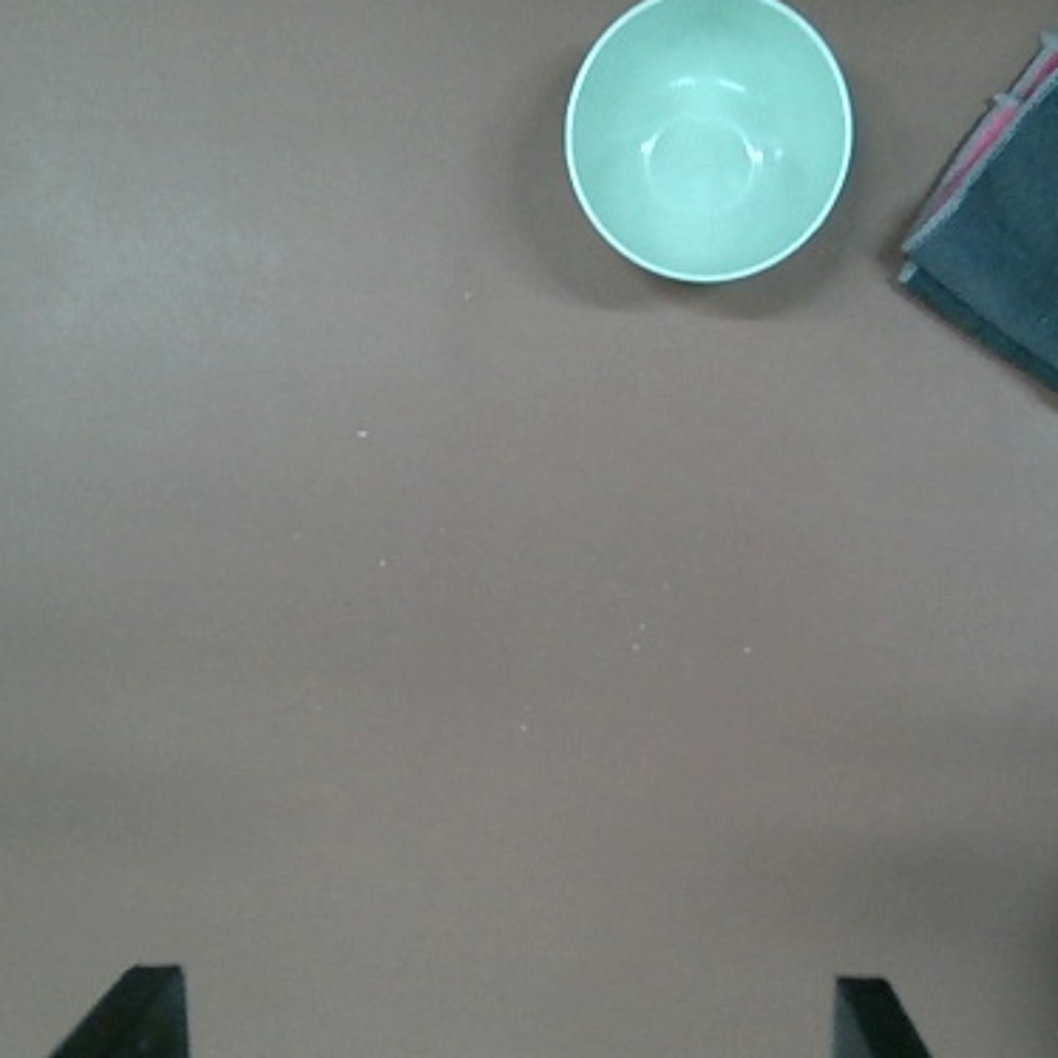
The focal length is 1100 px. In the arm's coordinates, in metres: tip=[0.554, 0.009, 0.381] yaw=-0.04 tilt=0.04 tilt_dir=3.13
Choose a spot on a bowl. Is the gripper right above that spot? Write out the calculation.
Bowl: at (707, 114)
Where the gripper would land: (592, 630)
Offset right in the image ≈ 0.055 m
Offset up in the image ≈ 0.237 m
Image right, in the arm's axes = (cos(yaw), sin(yaw)) = (cos(-0.04), sin(-0.04)) = (0.999, -0.040)
Image up, in the arm's axes = (-sin(yaw), cos(yaw)) = (0.040, 0.999)
Move = offset right * image right + offset up * image up = 0.055 * (0.999, -0.040) + 0.237 * (0.040, 0.999) = (0.064, 0.235) m
New position = tip + move = (0.554, 0.009) + (0.064, 0.235) = (0.618, 0.244) m
Distance to move = sqrt(0.064^2 + 0.235^2) = 0.244 m
Lined up (within 0.02 m)? 0.244 >= 0.02, so no
